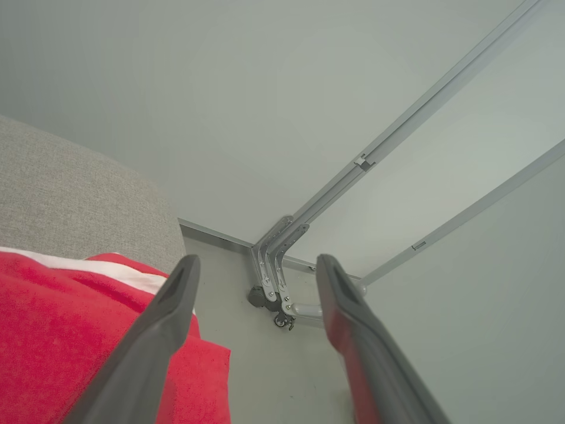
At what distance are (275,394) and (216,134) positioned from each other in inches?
25.48

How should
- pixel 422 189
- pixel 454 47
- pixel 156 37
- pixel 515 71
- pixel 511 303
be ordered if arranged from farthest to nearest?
pixel 422 189, pixel 515 71, pixel 454 47, pixel 511 303, pixel 156 37

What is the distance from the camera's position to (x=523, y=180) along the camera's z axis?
0.707 meters

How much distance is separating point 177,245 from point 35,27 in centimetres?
43.8

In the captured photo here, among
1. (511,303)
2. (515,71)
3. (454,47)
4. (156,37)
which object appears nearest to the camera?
(156,37)

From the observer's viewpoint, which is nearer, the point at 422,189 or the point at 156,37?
the point at 156,37

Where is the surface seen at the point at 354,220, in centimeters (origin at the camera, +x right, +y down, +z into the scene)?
(23.6, 3.0, 101.5)

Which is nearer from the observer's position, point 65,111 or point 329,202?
point 65,111

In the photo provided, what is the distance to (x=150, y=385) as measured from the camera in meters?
0.060

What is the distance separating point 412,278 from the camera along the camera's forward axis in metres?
0.792

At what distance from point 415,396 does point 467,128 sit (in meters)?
0.963

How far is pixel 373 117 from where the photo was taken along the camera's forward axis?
75.1cm

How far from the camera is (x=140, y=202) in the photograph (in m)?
0.318

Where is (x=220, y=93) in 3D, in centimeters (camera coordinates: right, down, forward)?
(-12.8, -23.8, 59.9)

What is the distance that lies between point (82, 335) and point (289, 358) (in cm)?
82.1

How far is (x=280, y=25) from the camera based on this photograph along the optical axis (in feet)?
1.806

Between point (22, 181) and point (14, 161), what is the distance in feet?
0.082

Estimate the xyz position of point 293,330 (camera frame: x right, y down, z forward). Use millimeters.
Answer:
(36, 389, 943)

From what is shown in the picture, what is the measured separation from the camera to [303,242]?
3.365 feet

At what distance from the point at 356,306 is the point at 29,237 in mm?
232

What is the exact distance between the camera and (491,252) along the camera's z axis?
677 mm

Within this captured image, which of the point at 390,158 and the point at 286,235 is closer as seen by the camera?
the point at 390,158

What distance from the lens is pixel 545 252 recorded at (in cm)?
60.0
